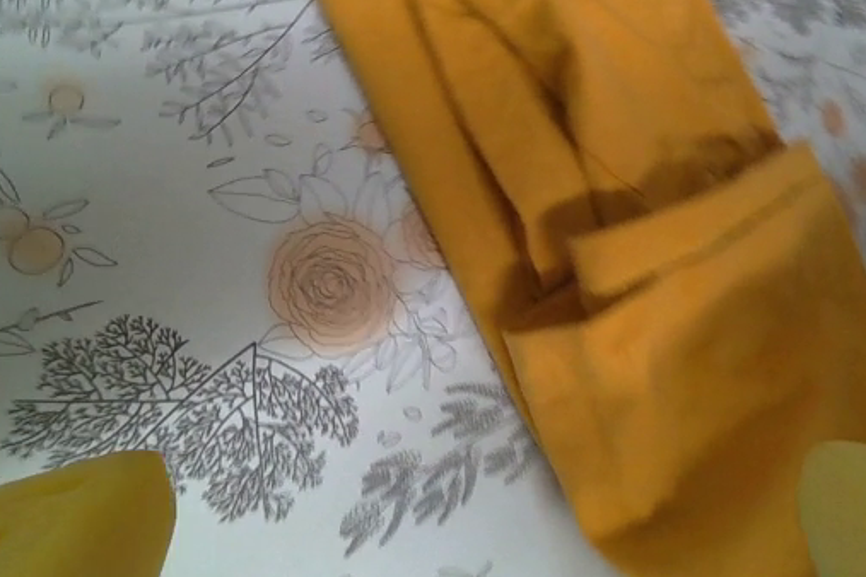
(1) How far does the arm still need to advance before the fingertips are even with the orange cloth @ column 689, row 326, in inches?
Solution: About 4.9 inches.
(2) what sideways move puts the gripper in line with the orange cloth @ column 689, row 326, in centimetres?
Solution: Right 7.3 centimetres.
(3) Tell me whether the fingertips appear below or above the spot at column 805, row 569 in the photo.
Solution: Above.
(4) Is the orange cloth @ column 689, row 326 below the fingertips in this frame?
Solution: No.
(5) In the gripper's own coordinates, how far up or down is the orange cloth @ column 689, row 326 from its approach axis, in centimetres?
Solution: Down 5.8 centimetres.
